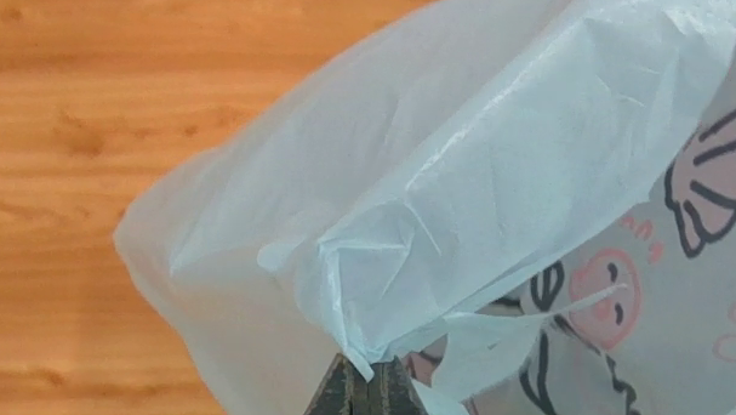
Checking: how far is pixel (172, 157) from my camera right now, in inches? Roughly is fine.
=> 21 in
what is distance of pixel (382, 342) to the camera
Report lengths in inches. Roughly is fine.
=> 5 in
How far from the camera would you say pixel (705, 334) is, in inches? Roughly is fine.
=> 7 in
